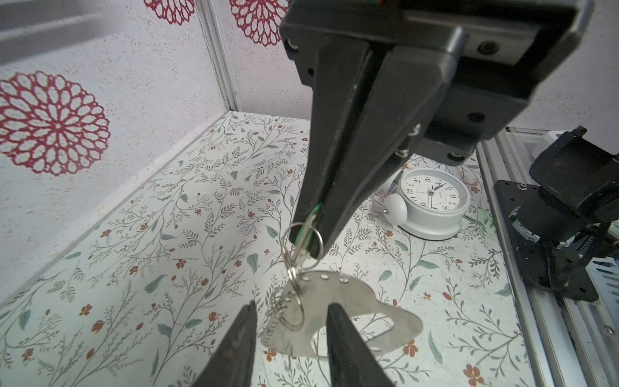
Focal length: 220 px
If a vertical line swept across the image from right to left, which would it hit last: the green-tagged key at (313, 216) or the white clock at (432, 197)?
the green-tagged key
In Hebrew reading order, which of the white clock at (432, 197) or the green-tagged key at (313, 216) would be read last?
the green-tagged key
